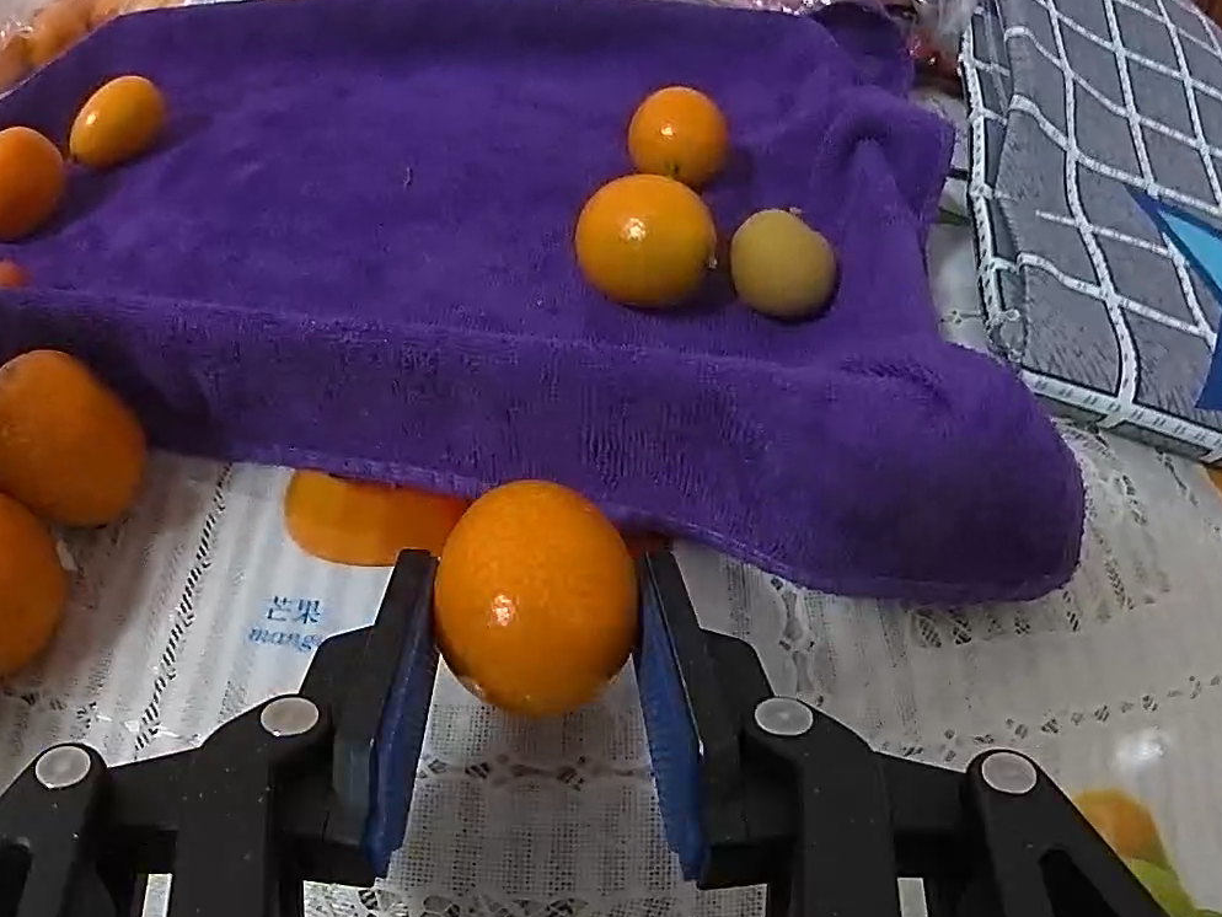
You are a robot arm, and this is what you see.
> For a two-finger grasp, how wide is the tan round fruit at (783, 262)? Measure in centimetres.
3 centimetres.
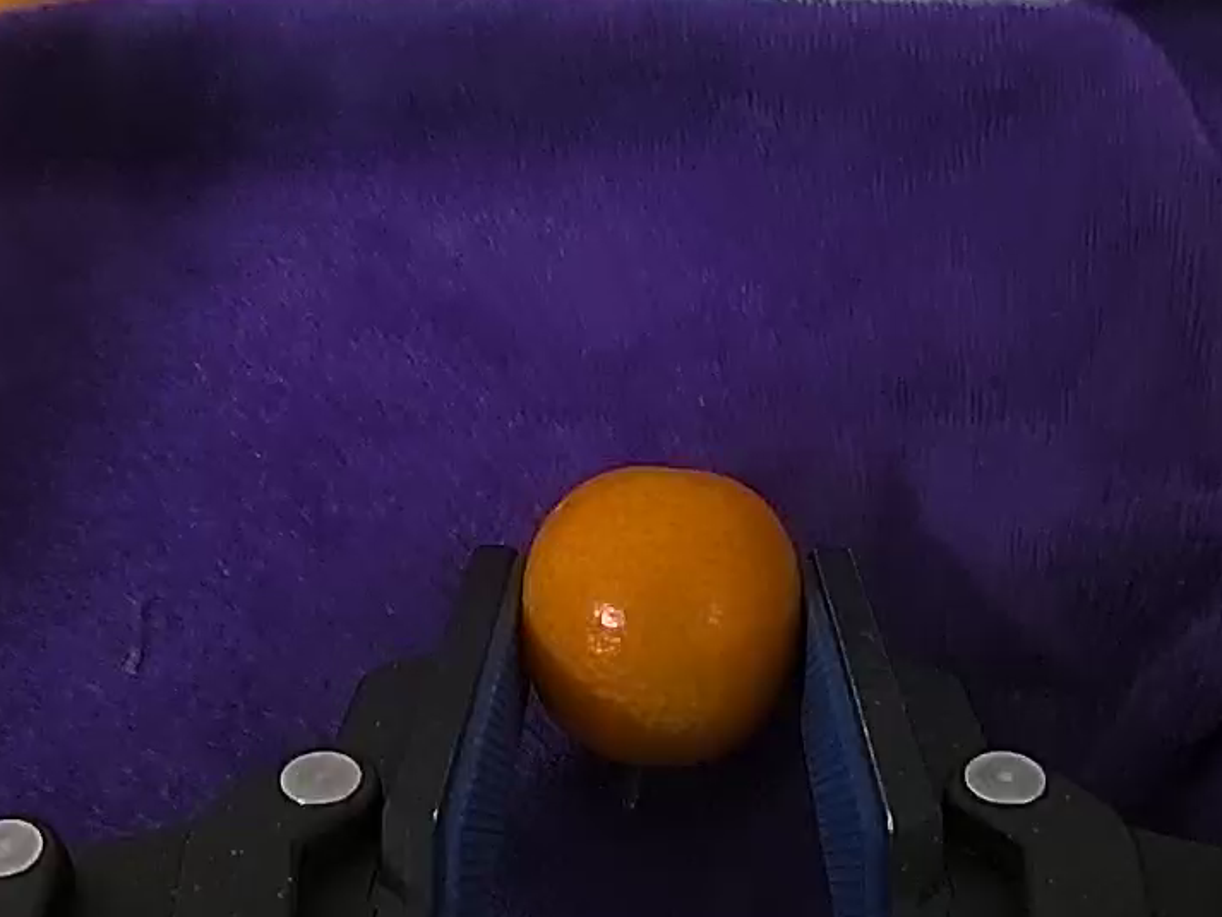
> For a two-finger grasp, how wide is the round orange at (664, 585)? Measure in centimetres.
3 centimetres.
